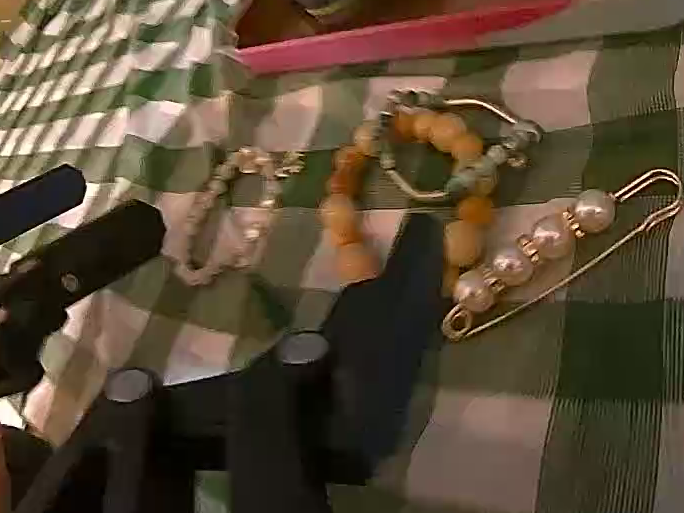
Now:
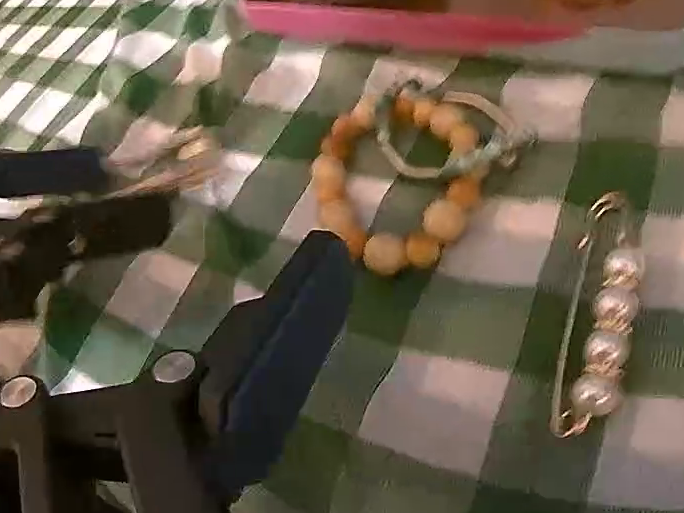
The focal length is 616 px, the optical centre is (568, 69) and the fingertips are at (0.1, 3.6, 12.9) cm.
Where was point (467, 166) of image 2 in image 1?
[472, 179]
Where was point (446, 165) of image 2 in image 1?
[450, 182]
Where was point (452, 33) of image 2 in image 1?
[444, 33]
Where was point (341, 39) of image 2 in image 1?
[336, 65]
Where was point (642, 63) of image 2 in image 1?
[644, 21]
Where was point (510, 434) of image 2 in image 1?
[559, 467]
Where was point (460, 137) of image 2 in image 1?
[463, 147]
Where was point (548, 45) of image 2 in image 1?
[542, 23]
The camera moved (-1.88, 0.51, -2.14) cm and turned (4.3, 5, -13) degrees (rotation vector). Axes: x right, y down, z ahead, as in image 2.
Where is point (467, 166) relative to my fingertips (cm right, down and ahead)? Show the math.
Match in image 1: (472, 179)
Lens distortion: small
Corrected for the turn = (472, 179) rotated by (-4.3, -5, 13) degrees = (386, 198)
Shift in x = 386 - 467 = -81 px
Pixels from centre = 386 - 568 = -182 px
Depth = (focal length * move right - pixels from centre * move ahead) / shift = (616 * (-1.88) - (-182) * (-2.14)) / (-81) = (-1158.08 - 389.48) / (-81) = -1547.56 / (-81) = 19.1 cm
Right of the camera = (x - centre x) * depth / focal length = (467 - 568) * 19.1 / 616 = -3.1 cm
Down from the camera = (y - centre y) * depth / focal length = (166 - 69) * 19.1 / 616 = 3.0 cm
Offset = (right, down, depth) - fingertips = (-3.1, 3.0, 19.1) - (0.1, 3.6, 12.9) = (-3.2, -0.6, 6.2) cm
Between the fingers? no
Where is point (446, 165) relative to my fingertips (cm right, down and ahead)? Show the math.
Match in image 1: (450, 182)
Lens distortion: small
Corrected for the turn = (450, 182) rotated by (-4.3, -5, 13) degrees = (362, 196)
Shift in x = 362 - 446 = -84 px
Pixels from centre = 362 - 568 = -206 px
Depth = (focal length * move right - pixels from centre * move ahead) / shift = (616 * (-1.88) - (-206) * (-2.14)) / (-84) = (-1158.08 - 440.84) / (-84) = -1598.92 / (-84) = 19.0 cm
Right of the camera = (x - centre x) * depth / focal length = (446 - 568) * 19.0 / 616 = -3.8 cm
Down from the camera = (y - centre y) * depth / focal length = (165 - 69) * 19.0 / 616 = 3.0 cm
Offset = (right, down, depth) - fingertips = (-3.8, 3.0, 19.0) - (0.1, 3.6, 12.9) = (-3.9, -0.6, 6.1) cm
Between the fingers? no
